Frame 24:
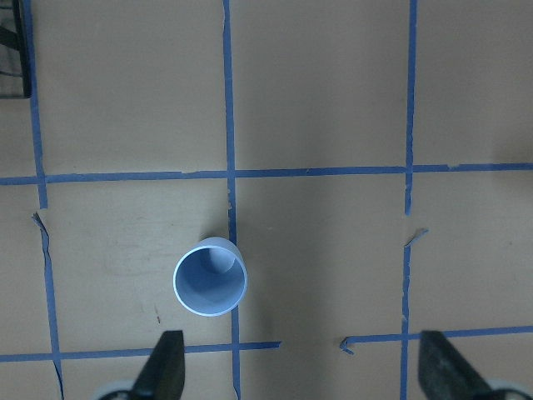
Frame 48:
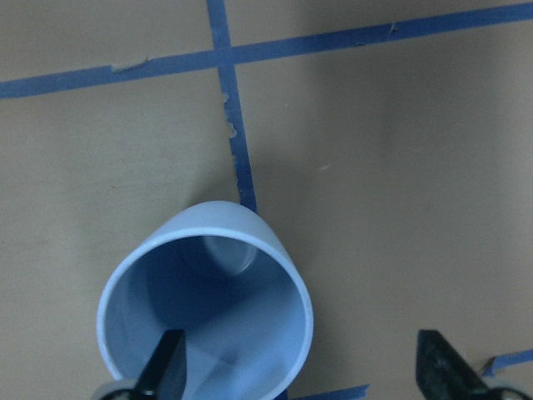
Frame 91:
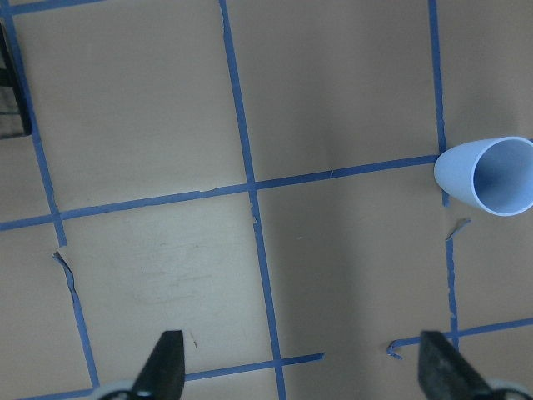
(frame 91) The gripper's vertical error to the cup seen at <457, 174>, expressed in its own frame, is 2in up.
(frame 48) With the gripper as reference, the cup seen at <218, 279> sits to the left.
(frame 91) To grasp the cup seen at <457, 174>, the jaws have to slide right.
